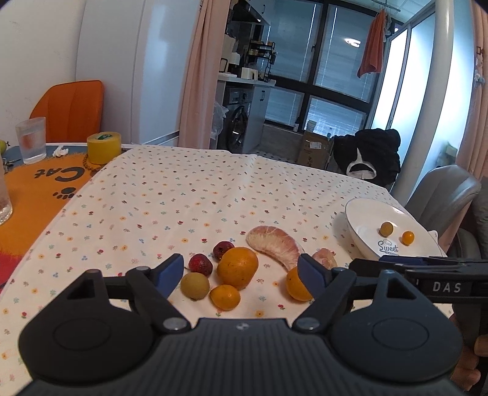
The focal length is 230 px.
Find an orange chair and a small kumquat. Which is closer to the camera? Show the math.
Orange chair: pixel (70, 110), depth ≈ 76.2 cm
Small kumquat: pixel (225, 297), depth ≈ 19.5 cm
Compare the depths: 19.5 < 76.2
Answer: small kumquat
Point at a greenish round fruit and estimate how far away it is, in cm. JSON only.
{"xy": [195, 285], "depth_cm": 19.7}
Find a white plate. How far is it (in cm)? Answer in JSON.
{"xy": [363, 213], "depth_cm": 36.9}
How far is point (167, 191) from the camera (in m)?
0.358
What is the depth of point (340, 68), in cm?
219.3
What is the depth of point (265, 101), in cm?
248.0
